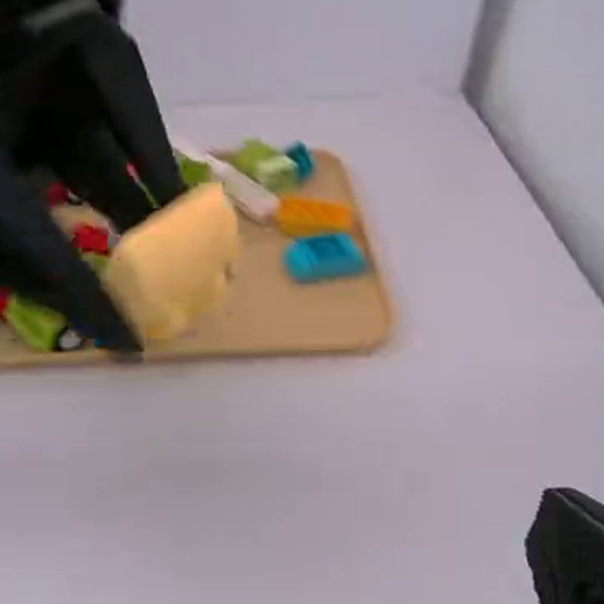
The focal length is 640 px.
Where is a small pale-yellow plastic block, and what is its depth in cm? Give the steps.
Location: (168, 269)
Edges: (120, 307), (236, 225)
Size in the image = sqrt((236 - 120)**2 + (307 - 225)**2) = 142 px
Actual size ~ 3.8 cm
Distance from the camera = focal length * actual size / size in the image = 640 * 3.8 / 142 = 17.1 cm
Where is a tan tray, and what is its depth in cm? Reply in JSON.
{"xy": [274, 315], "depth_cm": 50.4}
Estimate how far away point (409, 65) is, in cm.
74.9
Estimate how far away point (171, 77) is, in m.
0.738
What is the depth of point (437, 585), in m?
0.357
